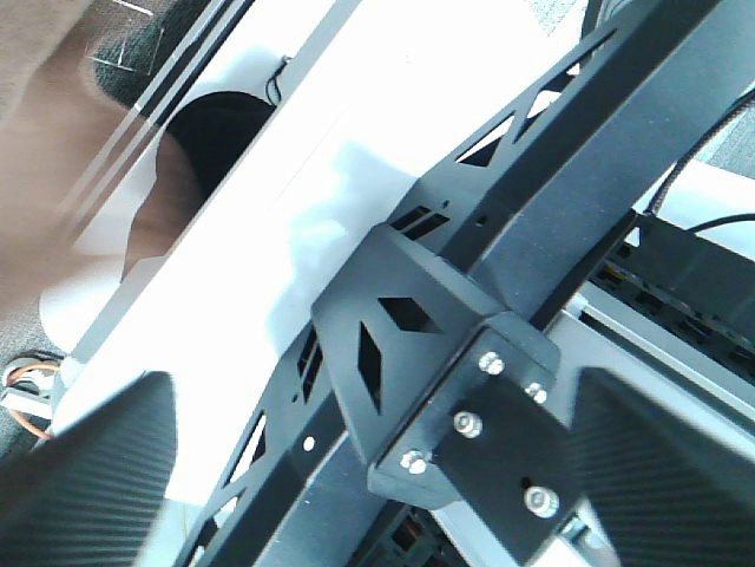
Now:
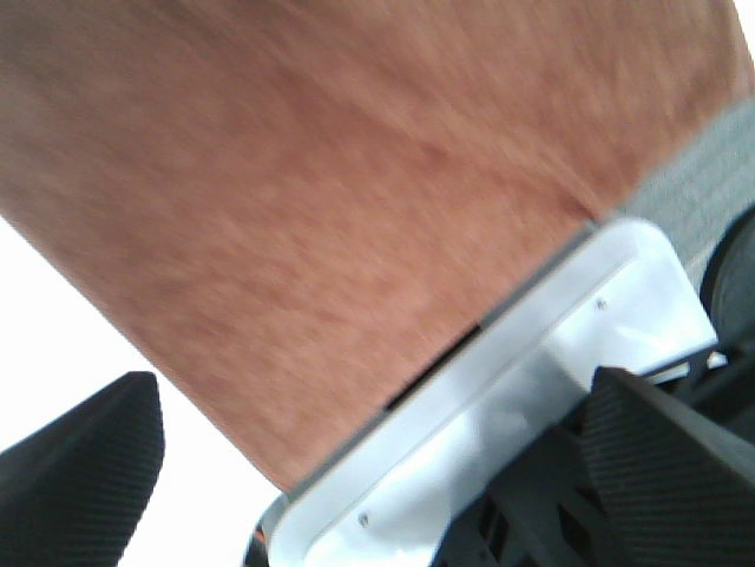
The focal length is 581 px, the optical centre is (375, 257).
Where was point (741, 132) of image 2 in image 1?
out of view
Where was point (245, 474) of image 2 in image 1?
out of view
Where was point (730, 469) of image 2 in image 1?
on the gripper
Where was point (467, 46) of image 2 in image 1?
out of view
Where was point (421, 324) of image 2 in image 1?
out of view
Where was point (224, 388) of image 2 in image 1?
out of view
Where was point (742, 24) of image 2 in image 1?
out of view
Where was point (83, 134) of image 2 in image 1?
out of view
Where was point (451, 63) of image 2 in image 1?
out of view
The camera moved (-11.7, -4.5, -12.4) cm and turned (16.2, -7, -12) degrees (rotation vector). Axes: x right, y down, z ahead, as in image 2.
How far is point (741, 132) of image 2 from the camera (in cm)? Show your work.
Same point in image 1: out of view, so can't triangulate
Estimated depth ≈ 137.9 cm
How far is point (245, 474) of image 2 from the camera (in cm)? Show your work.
Same point in image 1: out of view, so can't triangulate
Estimated depth ≈ 27.9 cm
